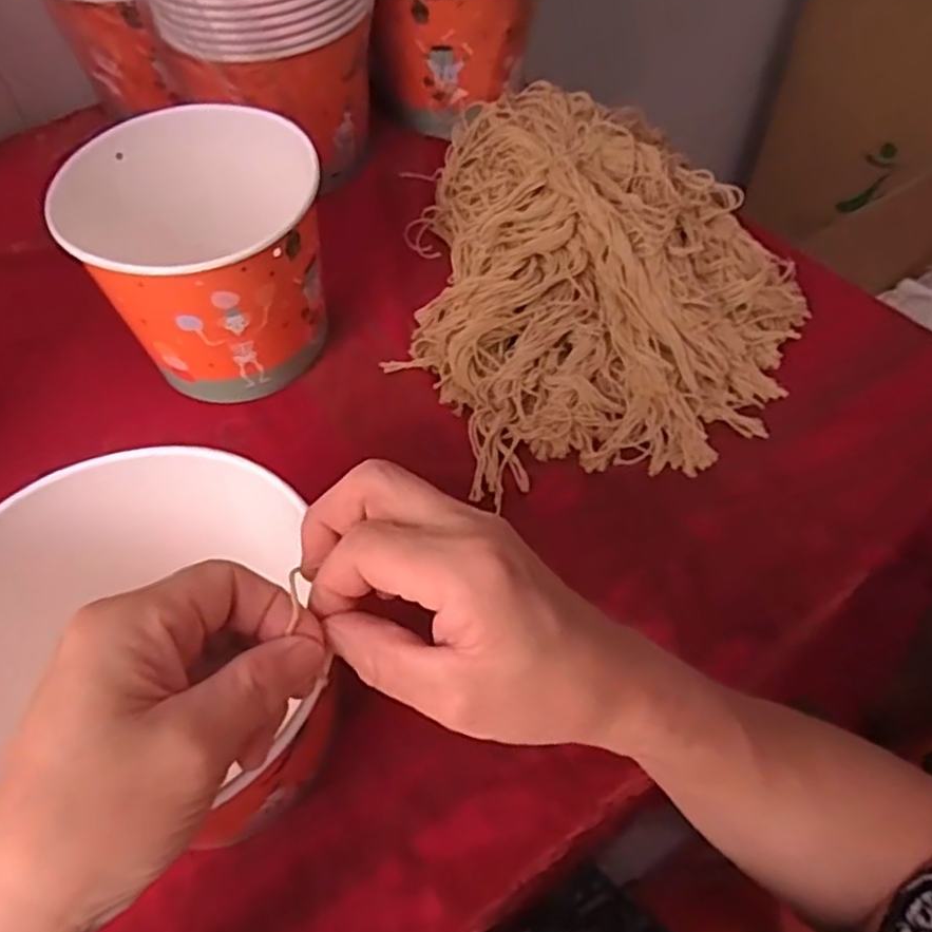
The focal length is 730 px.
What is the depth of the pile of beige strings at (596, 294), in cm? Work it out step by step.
Edges: (415, 313), (810, 313)
Actual span ≈ 28.0 cm
Span in the image = 810 − 415 = 395 px
Depth = focal length × actual span ÷ span in the image = 730 × 28.0 ÷ 395 = 51.7 cm
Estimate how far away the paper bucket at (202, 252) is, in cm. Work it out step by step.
Edges: (200, 103), (200, 401)
Actual span ≈ 20.3 cm
Span in the image = 401 − 103 = 298 px
Depth = focal length × actual span ÷ span in the image = 730 × 20.3 ÷ 298 = 49.7 cm
